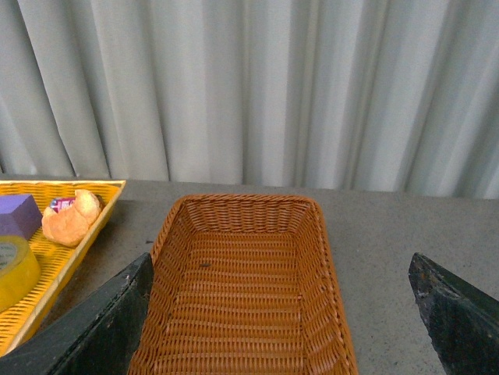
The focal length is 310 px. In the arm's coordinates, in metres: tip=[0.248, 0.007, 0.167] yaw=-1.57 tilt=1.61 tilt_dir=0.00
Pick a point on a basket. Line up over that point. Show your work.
Basket: pixel (245, 301)
Going straight down, the gripper lands: below the picture
Offset right in the picture: about -0.021 m
Offset up in the picture: about 0.222 m
Picture right, in the arm's axes = (cos(yaw), sin(yaw)) = (cos(-1.57), sin(-1.57)) = (0.001, -1.000)
Picture up, in the arm's axes = (-sin(yaw), cos(yaw)) = (1.000, 0.001)
Move = offset right * picture right + offset up * picture up = -0.021 * (0.001, -1.000) + 0.222 * (1.000, 0.001) = (0.222, 0.021) m
New position = tip + move = (0.248, 0.007) + (0.222, 0.021) = (0.470, 0.028) m
Length of the move = sqrt(0.222^2 + 0.021^2) = 0.223 m
Lined up before moving (within 0.02 m)? 0.223 >= 0.02, so no
